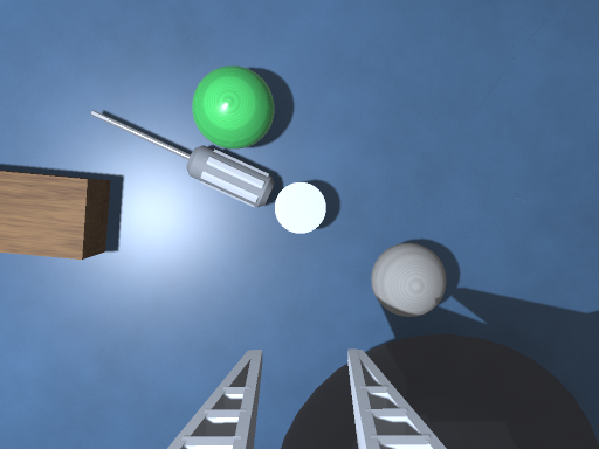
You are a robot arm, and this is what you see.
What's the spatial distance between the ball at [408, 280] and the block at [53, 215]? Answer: The 3D distance between the ball at [408, 280] and the block at [53, 215] comes to 0.183 m.
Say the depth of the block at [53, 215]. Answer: The block at [53, 215] has a depth from the camera of 0.270 m.
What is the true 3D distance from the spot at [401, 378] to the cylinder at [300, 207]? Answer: Between the spot at [401, 378] and the cylinder at [300, 207], the distance is 0.113 m.
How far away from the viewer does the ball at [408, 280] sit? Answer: The distance from the camera to the ball at [408, 280] is 0.268 m.
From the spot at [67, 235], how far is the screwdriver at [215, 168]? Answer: The spot at [67, 235] and the screwdriver at [215, 168] are 0.083 m apart.
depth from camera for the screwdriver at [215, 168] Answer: From the lens, the screwdriver at [215, 168] is about 0.284 m away.
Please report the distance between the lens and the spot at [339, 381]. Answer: The z-distance from the camera to the spot at [339, 381] is 0.295 m.
